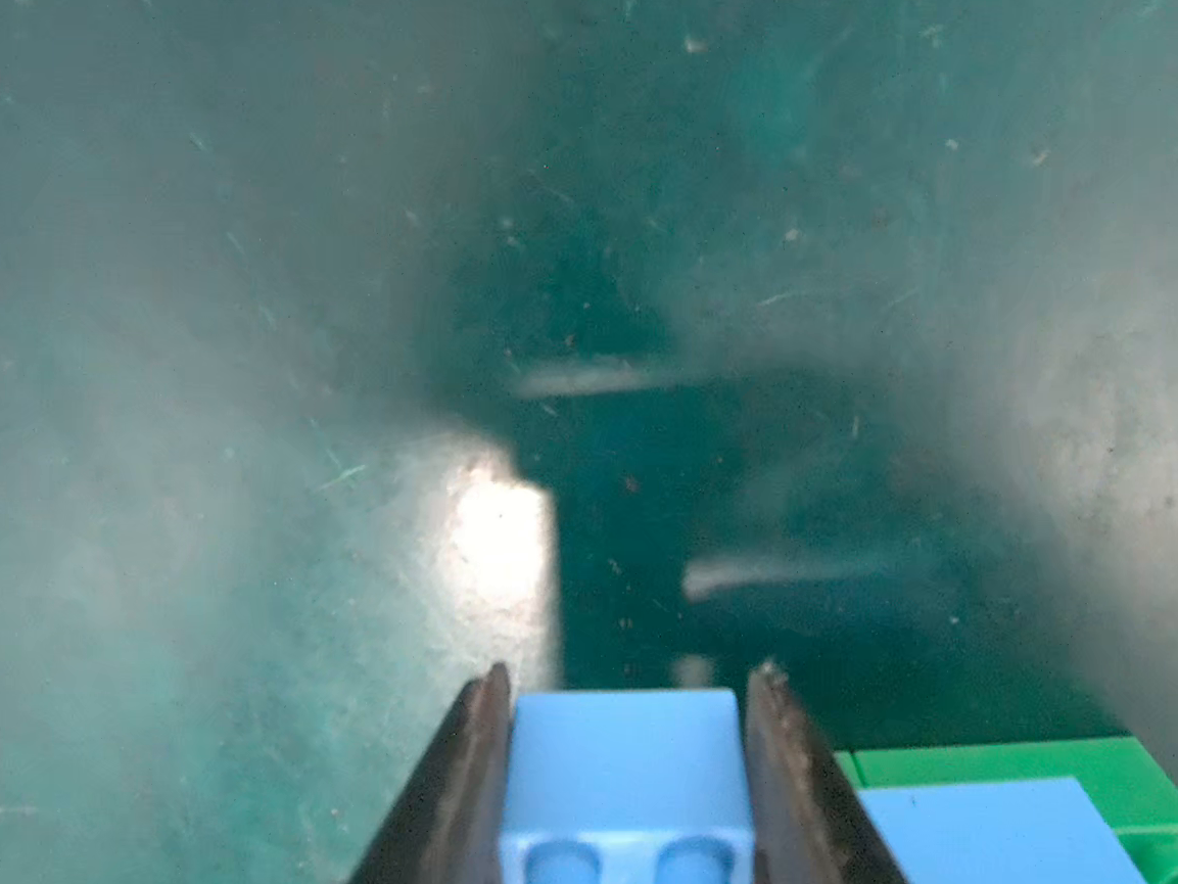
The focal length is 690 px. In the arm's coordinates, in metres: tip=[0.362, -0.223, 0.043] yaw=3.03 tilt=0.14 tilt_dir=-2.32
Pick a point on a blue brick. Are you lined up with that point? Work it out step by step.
Blue brick: at (621, 766)
Spot straight below the gripper: (636, 731)
Error right in the picture ≈ -0.003 m
Error up in the picture ≈ 0.002 m
Picture right, in the arm's axes = (cos(yaw), sin(yaw)) = (cos(3.03), sin(3.03)) = (-0.994, 0.111)
Picture up, in the arm's axes = (-sin(yaw), cos(yaw)) = (-0.111, -0.994)
Move = error right · picture right + error up · picture up = -0.003 · (-0.994, 0.111) + 0.002 · (-0.111, -0.994) = (0.003, -0.002) m
Target = tip + move = (0.362, -0.223) + (0.003, -0.002) = (0.365, -0.225) m
Distance to move = √(0.003² + (-0.002)²) = 0.004 m
Lined up (within 0.02 m)? 0.004 < 0.02, so yes
